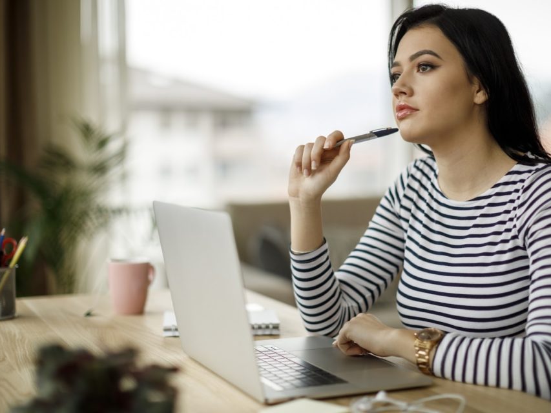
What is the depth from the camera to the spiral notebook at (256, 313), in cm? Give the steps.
Edge pixels: (163, 321), (279, 320)
True size across the line of sight ≈ 21.1 cm
Size in pixels = √((279 − 163)² + (321 − 320)²) = 116 px
Focal length ≈ 670 px
Distance from the camera = focal length × true size / size in pixels = 670 × 21.1 / 116 = 121.9 cm
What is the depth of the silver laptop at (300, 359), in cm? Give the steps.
Edge pixels: (152, 202), (384, 389)
True size across the line of sight ≈ 38.4 cm
Size in pixels = √((384 − 152)² + (389 − 202)²) = 298 px
Distance from the camera = focal length × true size / size in pixels = 670 × 38.4 / 298 = 86.3 cm
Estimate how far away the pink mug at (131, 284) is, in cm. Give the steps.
Edge pixels: (131, 261), (131, 315)
True size across the line of sight ≈ 10.9 cm
Size in pixels = 315 − 261 = 54 px
Distance from the camera = focal length × true size / size in pixels = 670 × 10.9 / 54 = 135.2 cm
